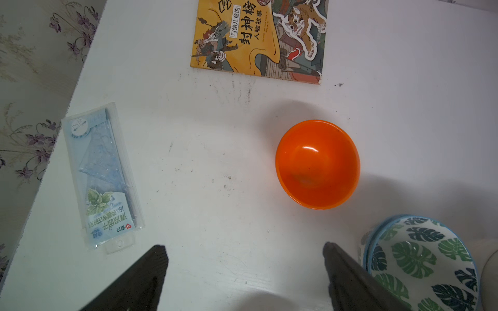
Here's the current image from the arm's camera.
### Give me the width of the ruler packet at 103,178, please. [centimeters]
Just about 8.9cm.

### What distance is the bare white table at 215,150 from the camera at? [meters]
It's about 0.288m away.

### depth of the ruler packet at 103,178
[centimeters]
The camera is 27.7cm from the ruler packet at 103,178.

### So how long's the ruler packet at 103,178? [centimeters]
22.0cm.

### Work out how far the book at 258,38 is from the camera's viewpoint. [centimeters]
Maybe 30.9cm.

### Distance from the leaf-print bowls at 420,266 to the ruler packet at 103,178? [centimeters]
47.9cm

